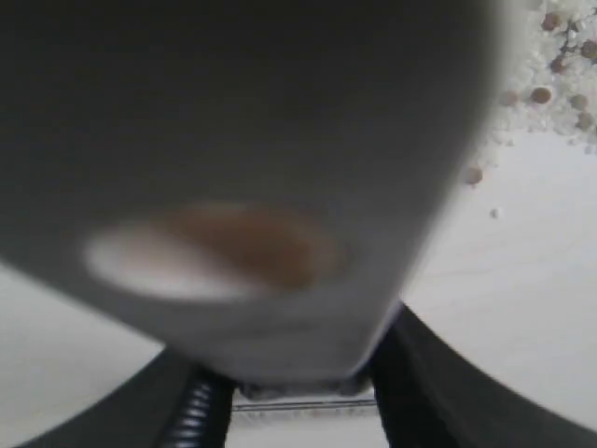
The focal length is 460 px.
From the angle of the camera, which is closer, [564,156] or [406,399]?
[406,399]

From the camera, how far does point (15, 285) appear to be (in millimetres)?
207

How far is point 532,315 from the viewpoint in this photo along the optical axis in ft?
0.759

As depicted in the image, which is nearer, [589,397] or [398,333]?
[398,333]

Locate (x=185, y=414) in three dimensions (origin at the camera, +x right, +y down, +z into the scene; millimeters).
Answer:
(-17, 32, 71)

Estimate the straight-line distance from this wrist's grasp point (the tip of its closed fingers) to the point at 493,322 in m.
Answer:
0.148

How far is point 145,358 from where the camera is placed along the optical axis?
0.216m

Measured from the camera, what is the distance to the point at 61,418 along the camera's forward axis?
215 mm

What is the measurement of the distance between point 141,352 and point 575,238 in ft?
0.714

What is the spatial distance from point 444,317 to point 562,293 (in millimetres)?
62

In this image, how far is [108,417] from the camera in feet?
0.220

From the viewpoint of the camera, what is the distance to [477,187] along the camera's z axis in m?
0.222

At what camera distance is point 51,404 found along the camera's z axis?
0.700ft

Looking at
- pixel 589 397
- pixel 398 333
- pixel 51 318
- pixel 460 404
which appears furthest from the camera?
pixel 589 397

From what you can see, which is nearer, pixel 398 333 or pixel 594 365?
pixel 398 333

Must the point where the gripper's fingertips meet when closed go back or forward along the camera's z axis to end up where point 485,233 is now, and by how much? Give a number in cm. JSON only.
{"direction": "forward", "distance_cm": 10.6}

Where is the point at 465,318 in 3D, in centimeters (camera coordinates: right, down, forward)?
(8.3, 5.7, 22.8)

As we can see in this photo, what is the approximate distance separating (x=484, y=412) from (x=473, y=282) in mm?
172

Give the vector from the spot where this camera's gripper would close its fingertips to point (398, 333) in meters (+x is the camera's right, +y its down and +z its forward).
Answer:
(0.019, -0.006, -0.027)

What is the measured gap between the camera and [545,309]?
0.232 metres

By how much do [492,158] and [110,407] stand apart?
20.1cm

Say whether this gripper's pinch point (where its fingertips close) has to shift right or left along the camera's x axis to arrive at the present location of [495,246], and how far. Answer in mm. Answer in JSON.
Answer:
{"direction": "right", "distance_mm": 96}

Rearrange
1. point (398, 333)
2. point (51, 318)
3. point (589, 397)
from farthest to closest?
point (589, 397)
point (51, 318)
point (398, 333)

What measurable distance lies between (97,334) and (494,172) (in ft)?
0.662

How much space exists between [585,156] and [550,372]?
0.358ft

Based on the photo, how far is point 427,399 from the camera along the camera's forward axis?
7.1 centimetres

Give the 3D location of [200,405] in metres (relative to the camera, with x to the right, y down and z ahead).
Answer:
(-0.017, 0.035, 0.080)
